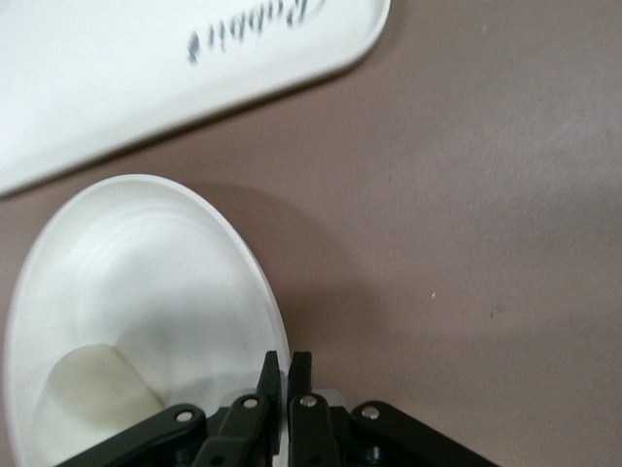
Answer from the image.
**Question:** Work out how far the surface at <82, 100> is from the camera's viewpoint.
**Answer:** About 9 inches.

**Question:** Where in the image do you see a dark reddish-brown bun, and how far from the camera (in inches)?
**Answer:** No dark reddish-brown bun in this image.

**Question:** is there a plate here
Yes or no?
**Answer:** Yes.

**Question:** What's the distance from my viewpoint to the surface at <449, 48>?
**Answer:** About 7 inches.

